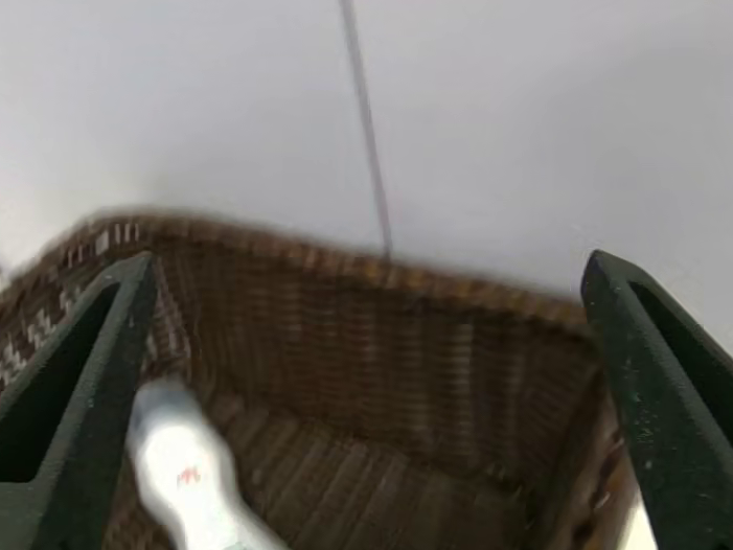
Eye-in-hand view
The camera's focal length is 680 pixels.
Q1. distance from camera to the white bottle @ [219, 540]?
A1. 29.1 cm

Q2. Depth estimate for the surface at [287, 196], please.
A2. 32.0 cm

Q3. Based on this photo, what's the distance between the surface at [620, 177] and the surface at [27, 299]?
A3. 28.3 cm

